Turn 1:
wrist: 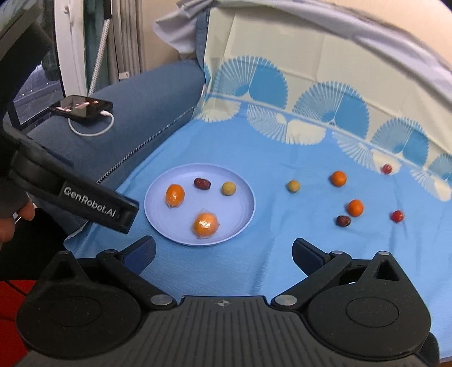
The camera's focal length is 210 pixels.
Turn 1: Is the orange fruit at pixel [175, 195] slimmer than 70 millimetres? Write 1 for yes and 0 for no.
1
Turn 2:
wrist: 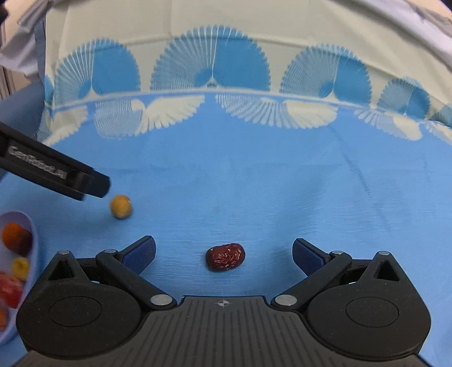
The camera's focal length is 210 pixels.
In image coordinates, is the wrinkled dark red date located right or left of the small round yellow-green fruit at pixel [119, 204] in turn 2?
right
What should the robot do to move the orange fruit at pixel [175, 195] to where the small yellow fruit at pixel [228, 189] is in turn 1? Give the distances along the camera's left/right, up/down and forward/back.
right: 96 millimetres, up: 11 millimetres and forward: 31 millimetres
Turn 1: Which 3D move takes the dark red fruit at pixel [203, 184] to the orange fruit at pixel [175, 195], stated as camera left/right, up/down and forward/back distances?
left: 47 millimetres, down: 21 millimetres and back: 40 millimetres
